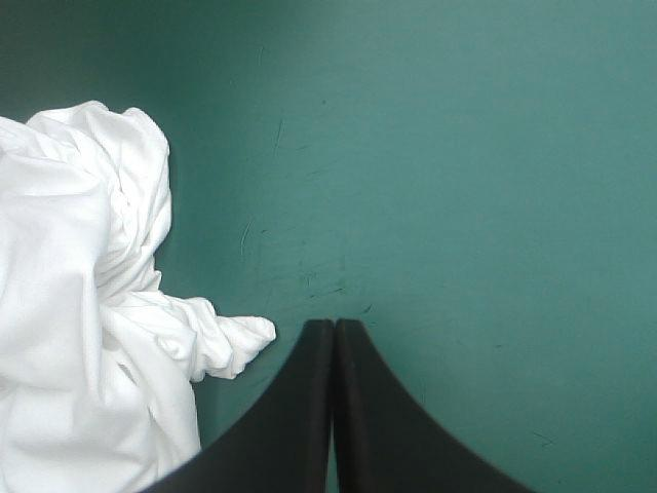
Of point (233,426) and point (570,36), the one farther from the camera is point (570,36).
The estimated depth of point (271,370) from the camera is 344 millimetres.
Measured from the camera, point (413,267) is 351 millimetres away.
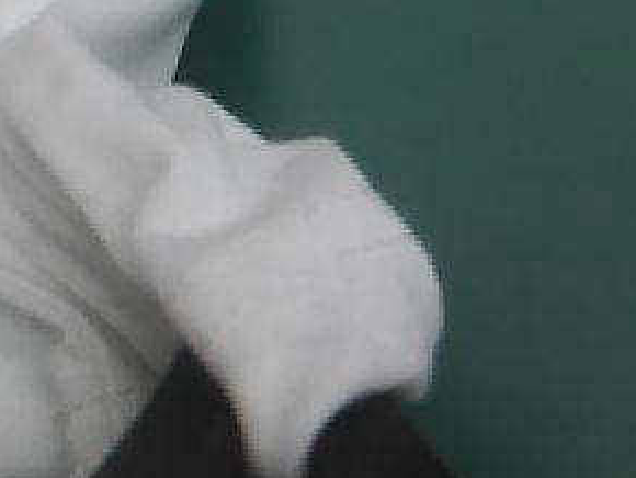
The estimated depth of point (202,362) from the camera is 106 millimetres.
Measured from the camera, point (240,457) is 93 millimetres away.
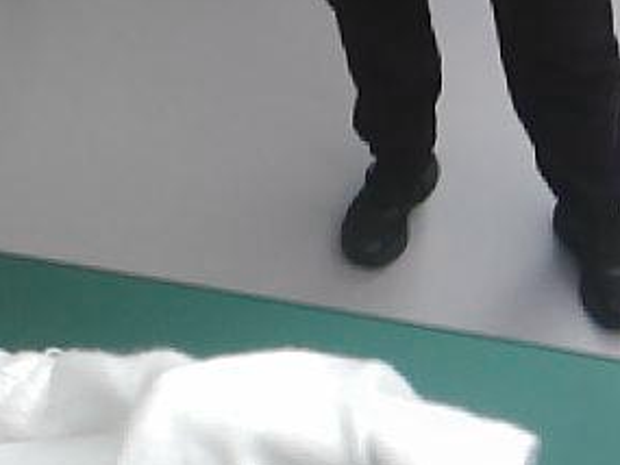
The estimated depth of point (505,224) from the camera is 1264 millimetres.
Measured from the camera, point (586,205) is 1097 millimetres away.
